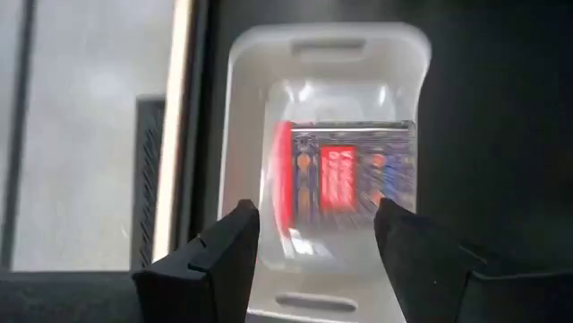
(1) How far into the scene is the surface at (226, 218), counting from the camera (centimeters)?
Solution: I'd estimate 8.7 centimeters.
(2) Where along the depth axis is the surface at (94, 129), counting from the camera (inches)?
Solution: The camera is 52.0 inches from the surface at (94, 129).
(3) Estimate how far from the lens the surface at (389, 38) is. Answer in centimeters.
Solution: Maybe 19.0 centimeters.
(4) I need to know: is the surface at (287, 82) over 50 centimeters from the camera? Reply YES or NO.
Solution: NO
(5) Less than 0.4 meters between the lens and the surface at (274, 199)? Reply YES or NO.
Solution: YES
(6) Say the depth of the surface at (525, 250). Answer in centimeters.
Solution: Maybe 23.2 centimeters.
